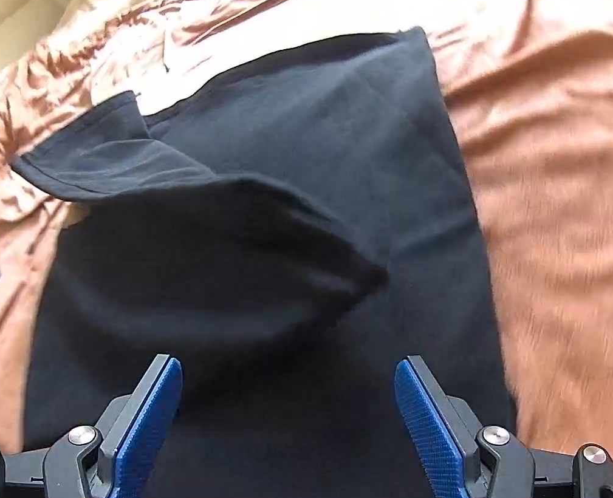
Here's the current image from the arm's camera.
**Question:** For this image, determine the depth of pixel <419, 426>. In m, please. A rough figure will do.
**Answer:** 0.10 meters.

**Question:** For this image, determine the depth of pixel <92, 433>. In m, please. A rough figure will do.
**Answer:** 0.07 meters.

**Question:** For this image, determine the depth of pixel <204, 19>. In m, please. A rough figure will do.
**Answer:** 0.55 meters.

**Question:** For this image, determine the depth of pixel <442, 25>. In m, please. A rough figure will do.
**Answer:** 0.34 meters.

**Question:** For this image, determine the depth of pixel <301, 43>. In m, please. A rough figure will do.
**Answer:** 0.41 meters.

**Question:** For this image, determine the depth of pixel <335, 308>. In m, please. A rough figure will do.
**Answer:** 0.20 meters.

